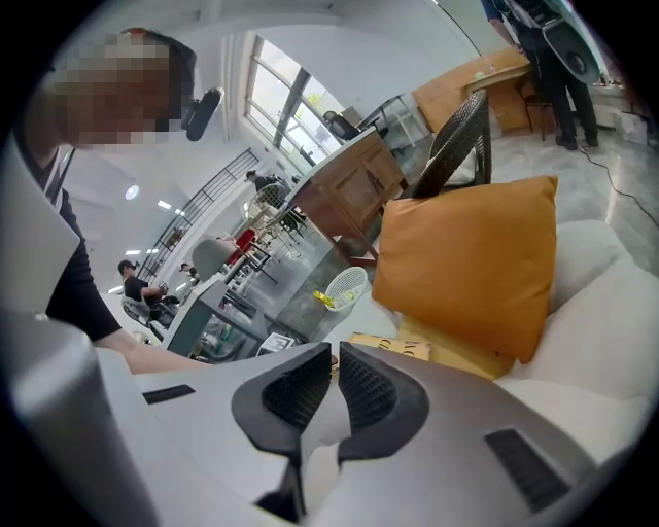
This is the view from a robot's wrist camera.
please estimate depth for the surface at (461,162)
(A) 29.6 cm
(B) 17.6 cm

(A)

Given the surface at (409,309) and the surface at (368,184), return the one closer to the camera.
(A) the surface at (409,309)
(B) the surface at (368,184)

(A)

Need depth of the surface at (392,222) from the camera.
(A) 92.8 cm
(B) 48.4 cm
(C) 25.3 cm
(D) 177.9 cm

(B)

